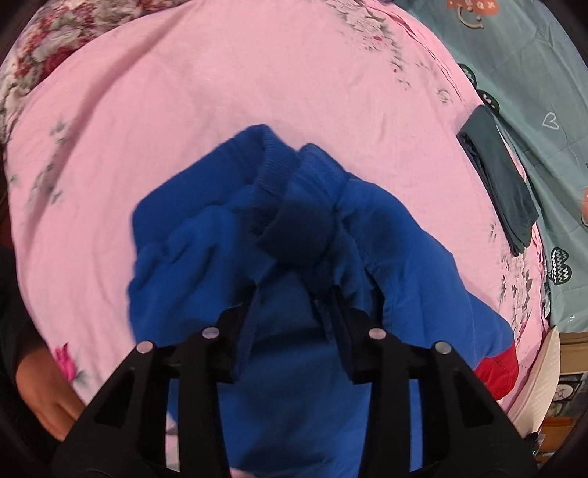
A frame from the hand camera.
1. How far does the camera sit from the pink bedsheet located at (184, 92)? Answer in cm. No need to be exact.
15 cm
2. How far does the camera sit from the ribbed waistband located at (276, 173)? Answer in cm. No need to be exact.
14 cm
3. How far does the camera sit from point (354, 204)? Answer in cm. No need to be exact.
15 cm
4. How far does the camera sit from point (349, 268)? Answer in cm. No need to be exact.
14 cm
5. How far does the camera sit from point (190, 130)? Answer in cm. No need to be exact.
15 cm
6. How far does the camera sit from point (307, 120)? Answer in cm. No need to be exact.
18 cm
